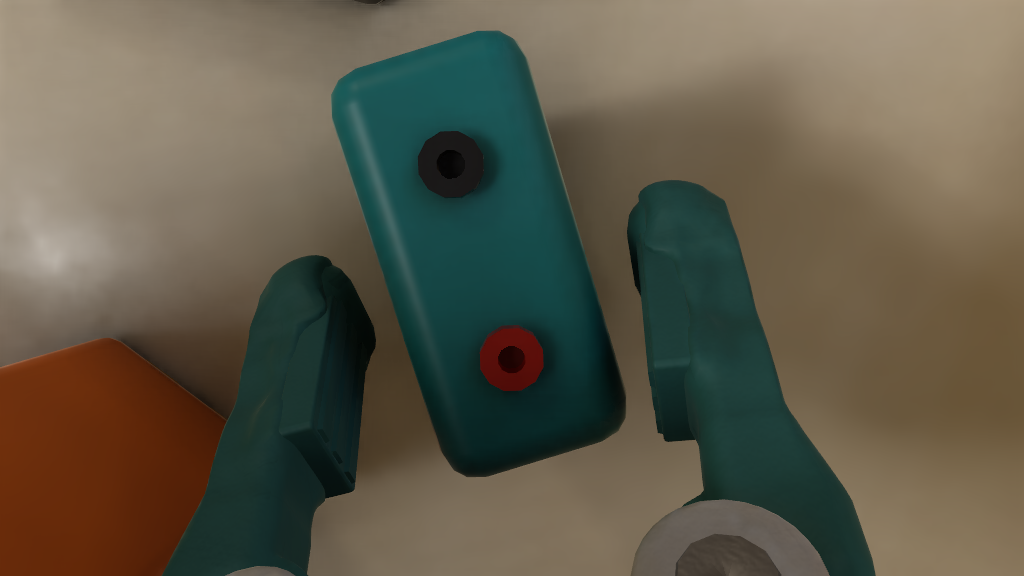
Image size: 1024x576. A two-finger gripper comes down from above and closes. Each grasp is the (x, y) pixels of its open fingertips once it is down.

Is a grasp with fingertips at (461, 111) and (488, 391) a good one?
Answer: No

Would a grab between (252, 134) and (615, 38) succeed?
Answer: Yes

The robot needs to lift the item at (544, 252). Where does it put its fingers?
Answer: [[348, 296], [622, 210]]

